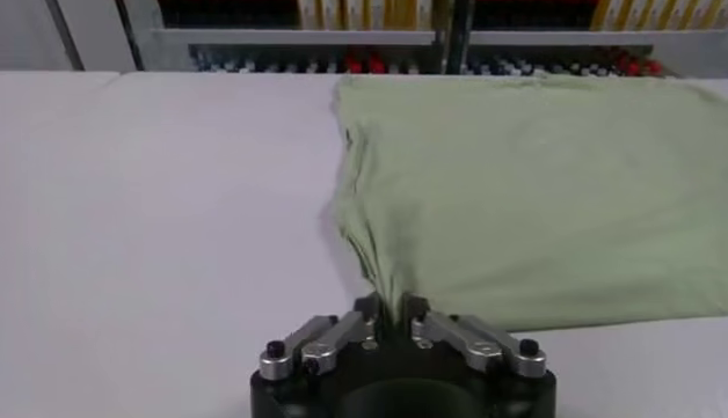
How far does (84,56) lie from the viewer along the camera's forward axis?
1.836 meters

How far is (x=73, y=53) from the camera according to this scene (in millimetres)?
1789

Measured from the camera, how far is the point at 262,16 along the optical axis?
1178 millimetres

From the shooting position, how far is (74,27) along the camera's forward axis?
1.756 m

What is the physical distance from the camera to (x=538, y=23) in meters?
1.221

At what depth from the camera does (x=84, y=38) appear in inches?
70.18

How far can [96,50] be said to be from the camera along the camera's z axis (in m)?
1.817

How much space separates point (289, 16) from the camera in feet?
3.867

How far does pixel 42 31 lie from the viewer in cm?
176.5
